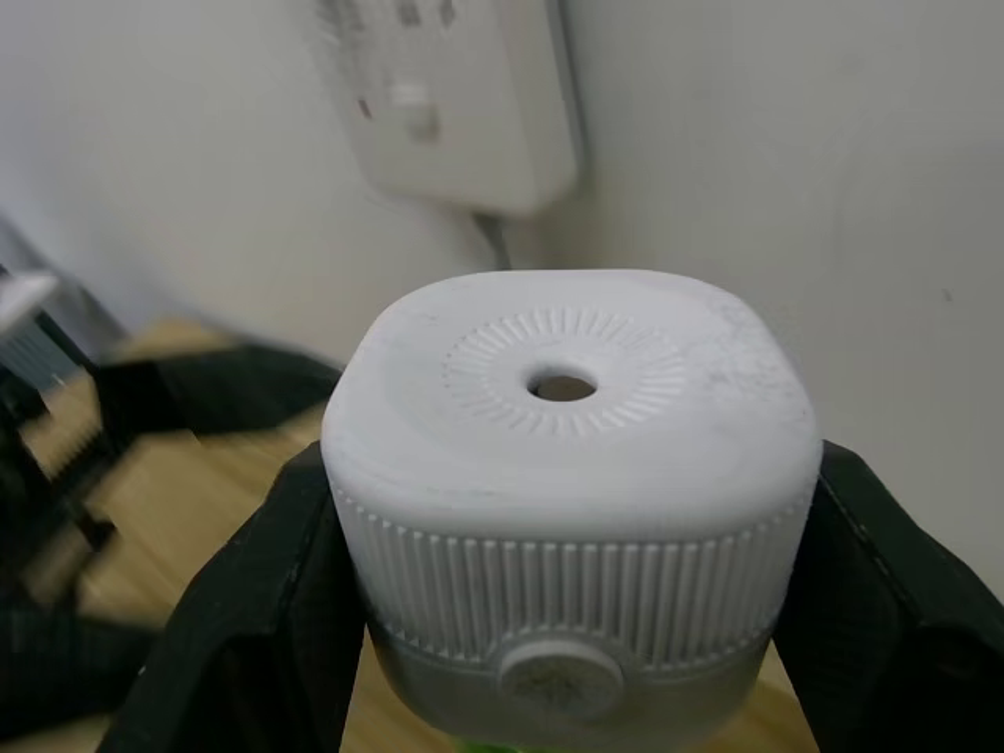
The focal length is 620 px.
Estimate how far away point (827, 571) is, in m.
0.070
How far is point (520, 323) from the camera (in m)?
0.088
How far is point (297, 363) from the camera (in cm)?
15.3
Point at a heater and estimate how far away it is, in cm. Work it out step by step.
Location: (574, 422)
Edges: (336, 511), (808, 511)
Size in the image = 808 - 336 = 472 px
True size: about 5.0 cm
Depth = focal length * true size / size in the image = 620 * 5.0 / 472 = 6.6 cm
